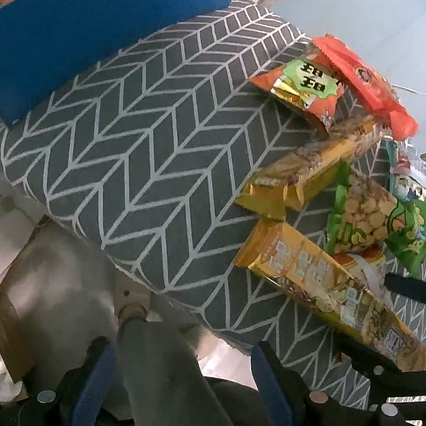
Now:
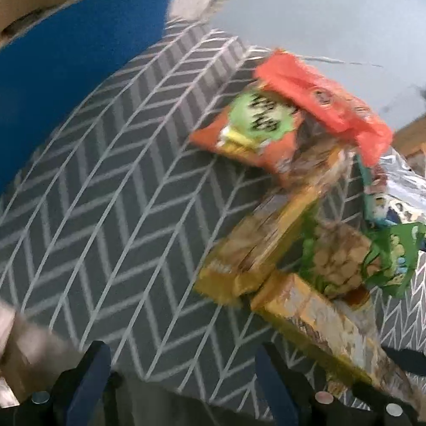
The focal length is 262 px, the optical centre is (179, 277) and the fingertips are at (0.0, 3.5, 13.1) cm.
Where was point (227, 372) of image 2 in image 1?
[255, 298]
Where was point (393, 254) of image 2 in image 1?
[415, 217]
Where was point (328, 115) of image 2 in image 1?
[367, 92]
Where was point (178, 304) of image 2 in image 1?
[217, 215]
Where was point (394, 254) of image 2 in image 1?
[416, 218]
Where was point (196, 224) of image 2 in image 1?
[244, 148]
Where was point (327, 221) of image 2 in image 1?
[361, 173]
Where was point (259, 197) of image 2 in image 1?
[299, 143]
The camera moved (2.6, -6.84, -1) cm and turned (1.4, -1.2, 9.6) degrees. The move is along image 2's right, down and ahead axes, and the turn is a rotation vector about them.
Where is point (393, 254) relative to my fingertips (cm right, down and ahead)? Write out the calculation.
Same point in image 1: (415, 217)
Lens distortion: too large to triangulate
Estimated depth ≈ 17.3 cm
Right of the camera ≈ 18.8 cm
Down from the camera ≈ -2.1 cm
Offset = (right, down, depth) - fingertips = (18.8, -2.1, 17.3) - (0.0, 3.5, 13.1) = (18.8, -5.6, 4.2) cm
Between the fingers? no
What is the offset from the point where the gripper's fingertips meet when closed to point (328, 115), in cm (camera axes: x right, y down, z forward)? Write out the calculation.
Same point in image 1: (367, 92)
Lens distortion: too large to triangulate
Estimated depth ≈ 16.6 cm
Right of the camera ≈ 12.8 cm
Down from the camera ≈ -14.0 cm
Offset = (right, down, depth) - fingertips = (12.8, -14.0, 16.6) - (0.0, 3.5, 13.1) = (12.8, -17.5, 3.5) cm
Between the fingers? no
